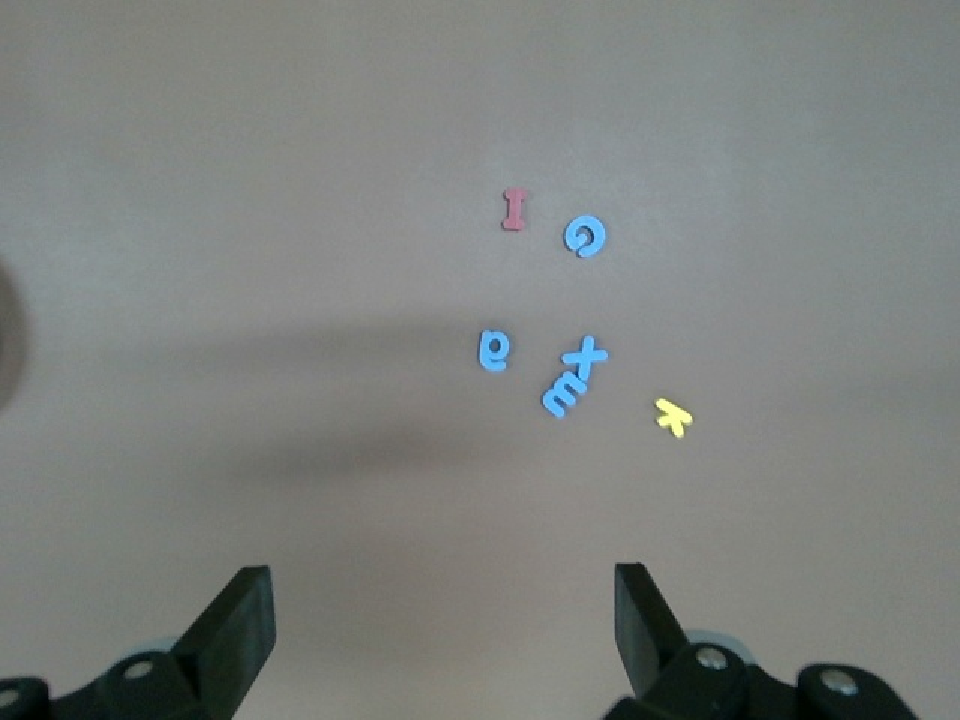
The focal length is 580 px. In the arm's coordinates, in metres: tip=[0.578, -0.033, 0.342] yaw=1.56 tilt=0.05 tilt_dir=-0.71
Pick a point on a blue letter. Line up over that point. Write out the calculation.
Blue letter: pixel (491, 359)
Spot straight below the gripper: (479, 371)
Error right in the picture ≈ 0.011 m
Error up in the picture ≈ 0.011 m
Picture right, in the arm's axes = (cos(yaw), sin(yaw)) = (cos(1.56), sin(1.56)) = (0.011, 1.000)
Picture up, in the arm's axes = (-sin(yaw), cos(yaw)) = (-1.000, 0.011)
Move = error right × picture right + error up × picture up = 0.011 × (0.011, 1.000) + 0.011 × (-1.000, 0.011) = (-0.011, 0.011) m
Goal = tip + move = (0.578, -0.033) + (-0.011, 0.011) = (0.567, -0.022) m
Distance to move = √((-0.011)² + 0.011²) = 0.016 m
Lined up to begin with (within 0.02 m)? 0.016 < 0.02, so yes
